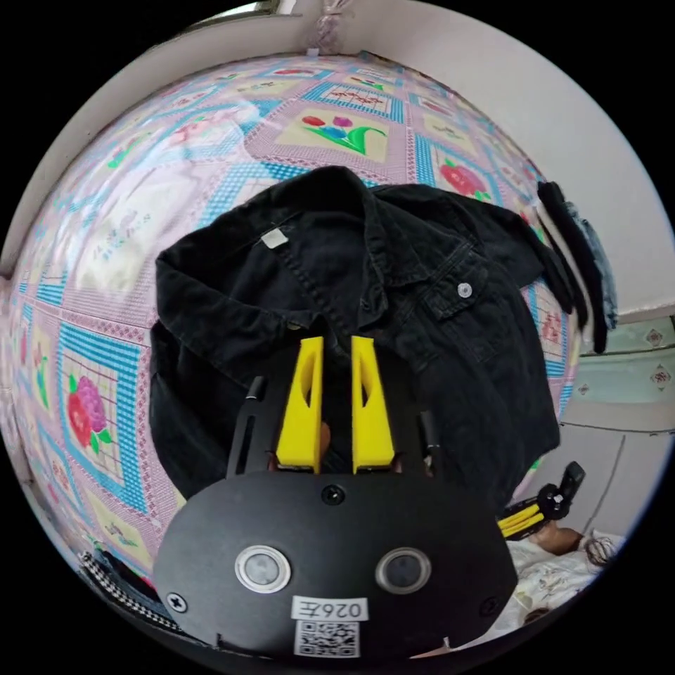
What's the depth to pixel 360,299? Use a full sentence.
The z-distance from the camera to pixel 360,299 is 179 millimetres.
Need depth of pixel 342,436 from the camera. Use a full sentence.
Pixel 342,436 has a depth from the camera of 161 millimetres.
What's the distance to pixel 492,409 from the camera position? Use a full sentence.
Pixel 492,409 sits 197 millimetres from the camera.
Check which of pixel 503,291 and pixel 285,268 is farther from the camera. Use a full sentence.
Looking at pixel 503,291 and pixel 285,268, the one further back is pixel 503,291.
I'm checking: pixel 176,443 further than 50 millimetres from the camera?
Yes.
